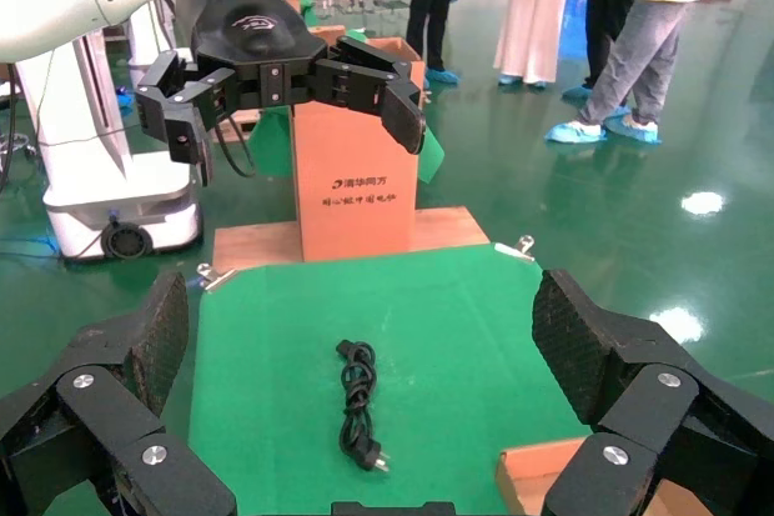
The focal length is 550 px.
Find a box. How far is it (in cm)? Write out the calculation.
Pixel: (357, 170)
Endpoints: (295, 182), (416, 178)
Apparent size = √((416 − 295)² + (182 − 178)²) = 121 px
Actual size ≈ 45.8 cm
Distance from the camera = focal length × actual size / apparent size = 550 × 45.8 / 121 = 208.2 cm
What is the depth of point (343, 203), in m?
2.05
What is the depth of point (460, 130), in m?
3.34
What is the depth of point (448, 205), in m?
2.60
